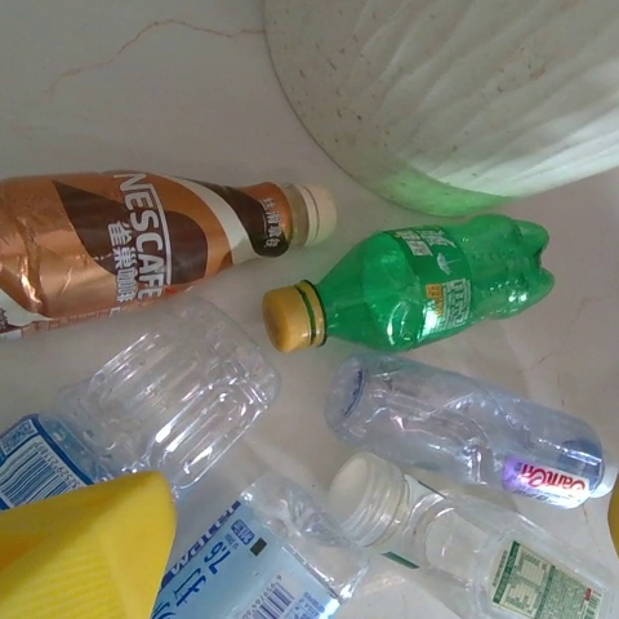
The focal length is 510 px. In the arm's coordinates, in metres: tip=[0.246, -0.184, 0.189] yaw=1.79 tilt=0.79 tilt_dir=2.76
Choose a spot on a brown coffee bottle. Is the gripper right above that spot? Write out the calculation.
Brown coffee bottle: at (124, 245)
Going straight down, the gripper lands at: (237, 447)
Gap right in the picture ≈ -0.045 m
Gap up in the picture ≈ 0.075 m
Picture right, in the arm's axes = (cos(yaw), sin(yaw)) = (cos(1.79), sin(1.79)) = (-0.217, 0.976)
Picture up, in the arm's axes = (-sin(yaw), cos(yaw)) = (-0.976, -0.217)
Move = gap right * picture right + gap up * picture up = -0.045 * (-0.217, 0.976) + 0.075 * (-0.976, -0.217) = (-0.063, -0.060) m
Goal = tip + move = (0.246, -0.184) + (-0.063, -0.060) = (0.183, -0.244) m
Length of the move = sqrt((-0.063)^2 + (-0.060)^2) = 0.087 m
Lined up (within 0.02 m)? 0.087 >= 0.02, so no
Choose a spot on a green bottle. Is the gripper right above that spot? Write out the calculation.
Green bottle: at (421, 290)
Going straight down, the gripper lands at: (237, 447)
Gap right in the picture ≈ 0.080 m
Gap up in the picture ≈ 0.067 m
Picture right, in the arm's axes = (cos(yaw), sin(yaw)) = (cos(1.79), sin(1.79)) = (-0.217, 0.976)
Picture up, in the arm's axes = (-sin(yaw), cos(yaw)) = (-0.976, -0.217)
Move = gap right * picture right + gap up * picture up = 0.080 * (-0.217, 0.976) + 0.067 * (-0.976, -0.217) = (-0.083, 0.064) m
Goal = tip + move = (0.246, -0.184) + (-0.083, 0.064) = (0.163, -0.120) m
Length of the move = sqrt((-0.083)^2 + 0.064^2) = 0.105 m
Lined up (within 0.02 m)? 0.105 >= 0.02, so no
